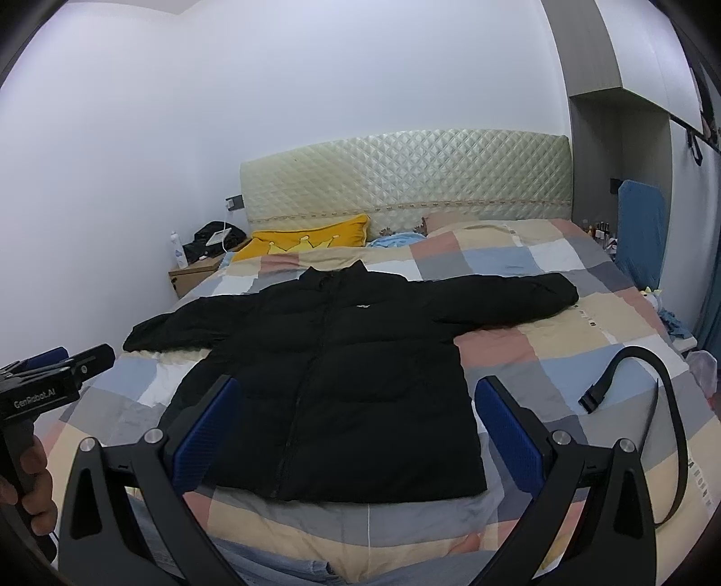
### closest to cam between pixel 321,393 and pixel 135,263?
pixel 321,393

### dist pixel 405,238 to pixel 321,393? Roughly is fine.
891 mm

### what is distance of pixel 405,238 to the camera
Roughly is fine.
1186 mm

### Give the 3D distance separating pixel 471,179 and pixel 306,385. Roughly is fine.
1142 mm

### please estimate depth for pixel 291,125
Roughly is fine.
1258 mm

